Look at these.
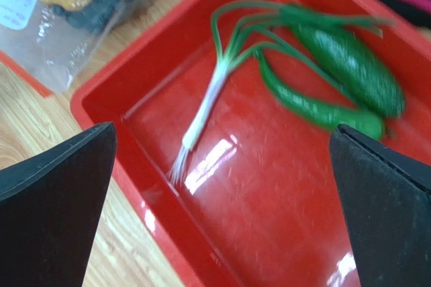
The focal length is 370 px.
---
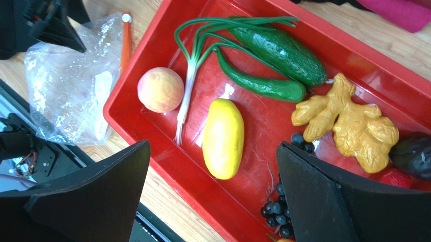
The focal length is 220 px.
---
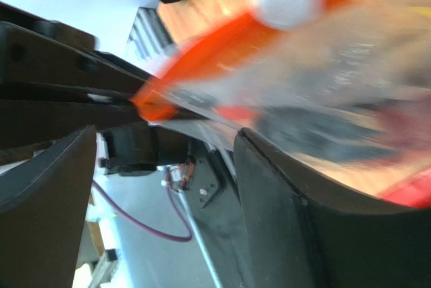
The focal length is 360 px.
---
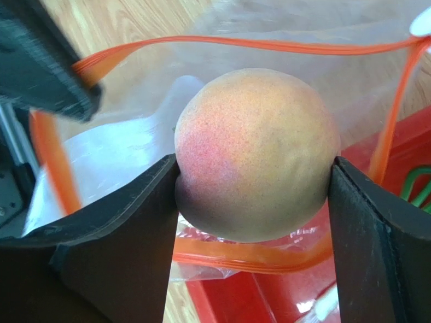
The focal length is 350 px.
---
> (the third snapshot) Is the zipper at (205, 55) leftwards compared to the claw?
no
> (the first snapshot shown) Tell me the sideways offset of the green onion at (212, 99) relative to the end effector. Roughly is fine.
Should be 1 centimeter to the left.
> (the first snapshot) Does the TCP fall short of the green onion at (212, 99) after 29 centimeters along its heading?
no
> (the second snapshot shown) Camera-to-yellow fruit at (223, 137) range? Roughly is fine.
It's about 31 centimeters away.
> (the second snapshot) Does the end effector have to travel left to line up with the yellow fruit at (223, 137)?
no
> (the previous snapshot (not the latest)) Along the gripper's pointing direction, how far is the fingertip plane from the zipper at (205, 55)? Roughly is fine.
I'd say 2 centimeters.
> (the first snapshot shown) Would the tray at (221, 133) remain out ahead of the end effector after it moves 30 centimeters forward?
no
